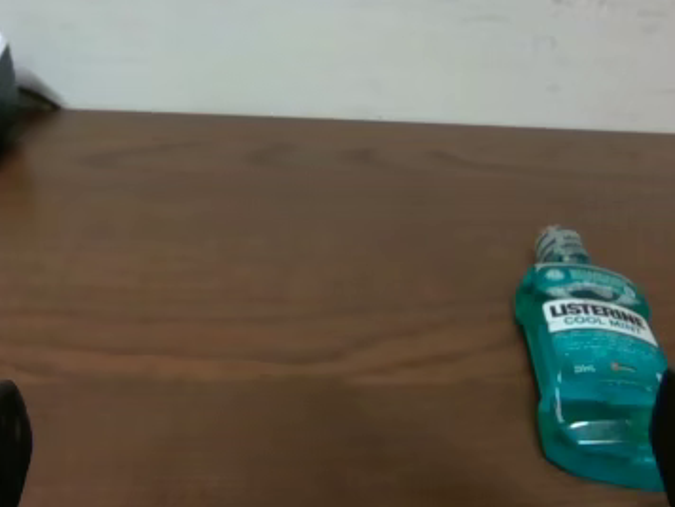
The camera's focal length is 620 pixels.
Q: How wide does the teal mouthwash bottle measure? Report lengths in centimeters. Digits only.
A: 6.5
